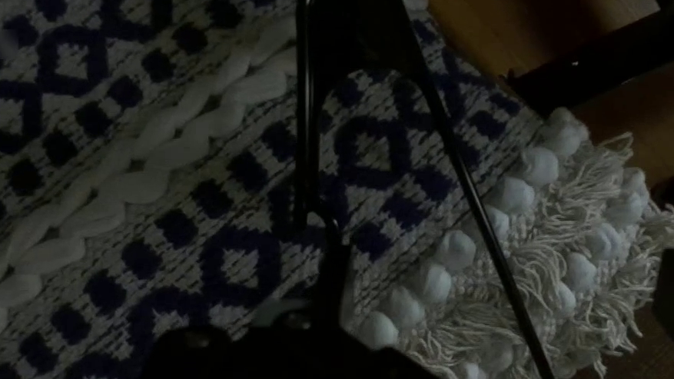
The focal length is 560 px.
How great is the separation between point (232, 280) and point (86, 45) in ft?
0.47

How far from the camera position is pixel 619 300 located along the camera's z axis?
0.902 feet

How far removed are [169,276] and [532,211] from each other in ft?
0.59

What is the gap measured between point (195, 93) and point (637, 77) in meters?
0.65

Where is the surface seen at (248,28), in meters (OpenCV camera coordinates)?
(-0.044, -0.082, 0.296)

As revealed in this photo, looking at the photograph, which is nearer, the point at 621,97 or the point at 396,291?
the point at 396,291

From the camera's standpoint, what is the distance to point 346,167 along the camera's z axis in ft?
0.92

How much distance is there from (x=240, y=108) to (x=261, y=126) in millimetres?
13

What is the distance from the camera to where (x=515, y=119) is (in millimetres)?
285

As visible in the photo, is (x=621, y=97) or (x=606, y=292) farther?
(x=621, y=97)

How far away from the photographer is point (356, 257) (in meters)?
0.27

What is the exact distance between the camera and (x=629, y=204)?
0.892 feet

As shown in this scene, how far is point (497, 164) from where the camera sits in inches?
10.86

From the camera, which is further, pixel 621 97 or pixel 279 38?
pixel 621 97

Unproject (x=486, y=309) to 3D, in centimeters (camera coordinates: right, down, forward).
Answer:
(7.3, 5.8, 26.7)

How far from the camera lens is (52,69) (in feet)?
1.00

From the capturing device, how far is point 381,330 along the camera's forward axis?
26.2cm

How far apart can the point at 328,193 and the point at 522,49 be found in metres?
0.70

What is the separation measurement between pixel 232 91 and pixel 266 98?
17 mm

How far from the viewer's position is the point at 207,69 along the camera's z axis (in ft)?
0.96

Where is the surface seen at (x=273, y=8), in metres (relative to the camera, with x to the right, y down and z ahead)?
(-0.032, -0.093, 0.299)
